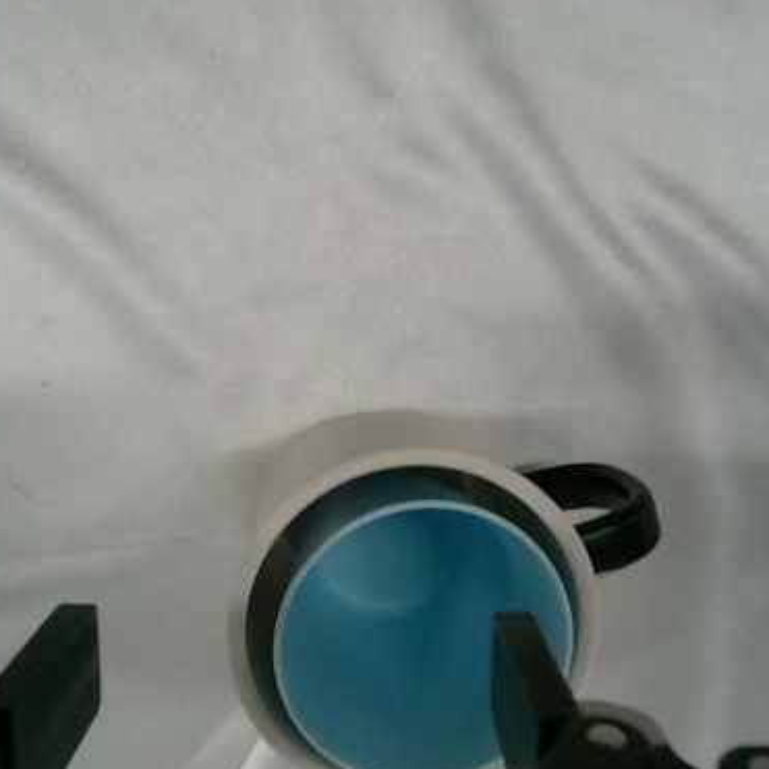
What distance lies between the blue cup located at (423, 647) and the tips of the gripper?
approx. 0.102 m
Is the fingertip distance to the white mug located at (255, 622) shorter than 0.025 m? Answer yes or no.
no
